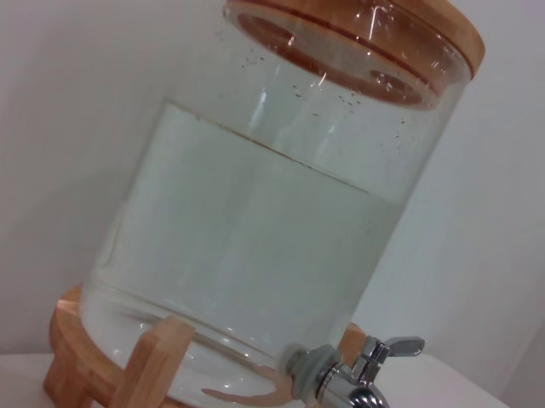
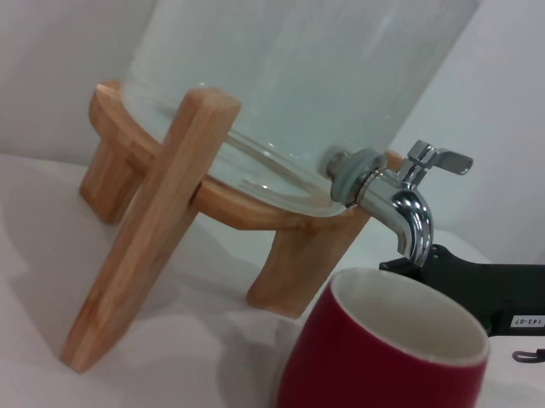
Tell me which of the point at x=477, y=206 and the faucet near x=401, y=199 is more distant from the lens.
The point at x=477, y=206.
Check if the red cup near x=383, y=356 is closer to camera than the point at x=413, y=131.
Yep.
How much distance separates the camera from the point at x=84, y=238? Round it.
13 in.
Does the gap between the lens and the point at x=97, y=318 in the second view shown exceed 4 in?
Yep.
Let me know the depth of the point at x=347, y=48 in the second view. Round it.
9 in.
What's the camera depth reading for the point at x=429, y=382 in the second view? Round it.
8 in.
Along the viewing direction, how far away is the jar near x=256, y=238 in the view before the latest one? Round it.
10 in.
